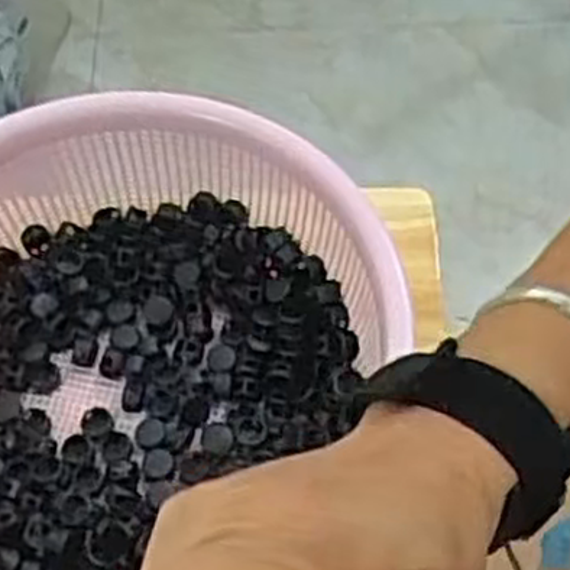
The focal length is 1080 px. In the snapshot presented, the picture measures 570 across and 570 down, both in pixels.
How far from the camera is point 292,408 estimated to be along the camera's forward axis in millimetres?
574

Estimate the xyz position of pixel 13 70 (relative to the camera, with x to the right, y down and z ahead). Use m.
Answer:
(-0.381, -0.302, 1.517)

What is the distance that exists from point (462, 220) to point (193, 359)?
3.382 feet

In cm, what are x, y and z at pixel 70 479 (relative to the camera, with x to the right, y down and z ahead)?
(-11.0, 9.9, 56.6)

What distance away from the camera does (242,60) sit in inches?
67.55

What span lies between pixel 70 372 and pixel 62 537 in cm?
9.8

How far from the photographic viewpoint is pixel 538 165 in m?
1.68

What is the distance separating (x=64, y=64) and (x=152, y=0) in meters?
0.20

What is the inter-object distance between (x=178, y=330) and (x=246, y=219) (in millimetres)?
73

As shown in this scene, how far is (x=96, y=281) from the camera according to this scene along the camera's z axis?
0.62m

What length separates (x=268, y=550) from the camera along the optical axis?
233mm

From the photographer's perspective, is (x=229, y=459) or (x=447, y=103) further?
(x=447, y=103)

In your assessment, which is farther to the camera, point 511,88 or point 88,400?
point 511,88

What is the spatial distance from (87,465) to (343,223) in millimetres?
184

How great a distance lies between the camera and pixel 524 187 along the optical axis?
1.66 metres

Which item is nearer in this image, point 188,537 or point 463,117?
point 188,537

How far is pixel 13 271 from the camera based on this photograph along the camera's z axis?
61.6 cm

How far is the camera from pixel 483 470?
288 mm

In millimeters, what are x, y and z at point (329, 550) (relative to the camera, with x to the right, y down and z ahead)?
(10, 57, 237)

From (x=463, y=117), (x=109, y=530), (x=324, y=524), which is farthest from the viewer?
(x=463, y=117)

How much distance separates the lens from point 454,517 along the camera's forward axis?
27.0cm

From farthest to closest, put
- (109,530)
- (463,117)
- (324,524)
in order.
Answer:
(463,117), (109,530), (324,524)
